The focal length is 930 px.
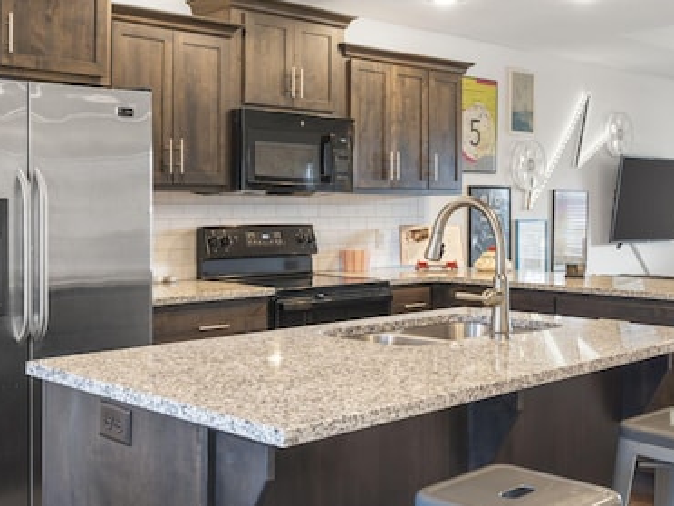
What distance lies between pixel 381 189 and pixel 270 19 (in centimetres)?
120

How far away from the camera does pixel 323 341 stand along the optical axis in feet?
8.63

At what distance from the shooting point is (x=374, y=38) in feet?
18.8

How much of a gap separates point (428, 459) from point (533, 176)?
4827 millimetres

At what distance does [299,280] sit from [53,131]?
191cm

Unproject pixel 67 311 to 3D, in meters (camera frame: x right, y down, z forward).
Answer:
(-1.01, 0.22, 3.50)

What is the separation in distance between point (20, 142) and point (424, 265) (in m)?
3.01

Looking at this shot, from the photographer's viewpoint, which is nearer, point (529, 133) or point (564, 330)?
point (564, 330)

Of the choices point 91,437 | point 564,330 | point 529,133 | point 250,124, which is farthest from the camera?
point 529,133

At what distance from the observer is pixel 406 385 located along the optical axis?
1978 millimetres

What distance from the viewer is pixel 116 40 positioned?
13.5ft

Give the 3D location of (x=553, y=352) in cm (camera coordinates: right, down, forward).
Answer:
(57, 26, 246)

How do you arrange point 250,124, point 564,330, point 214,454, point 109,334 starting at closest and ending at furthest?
point 214,454
point 564,330
point 109,334
point 250,124

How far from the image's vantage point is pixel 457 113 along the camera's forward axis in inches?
230

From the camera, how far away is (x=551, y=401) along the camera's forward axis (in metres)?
2.63

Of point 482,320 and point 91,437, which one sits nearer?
point 91,437

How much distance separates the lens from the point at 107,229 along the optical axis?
141 inches

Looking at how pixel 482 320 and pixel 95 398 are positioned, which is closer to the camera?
pixel 95 398

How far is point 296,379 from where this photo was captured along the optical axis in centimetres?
203

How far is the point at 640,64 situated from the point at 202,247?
4.31 m

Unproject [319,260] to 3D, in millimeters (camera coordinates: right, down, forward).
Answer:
(-103, 43, 5556)

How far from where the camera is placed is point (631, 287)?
4510 mm

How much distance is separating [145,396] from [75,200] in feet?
5.89
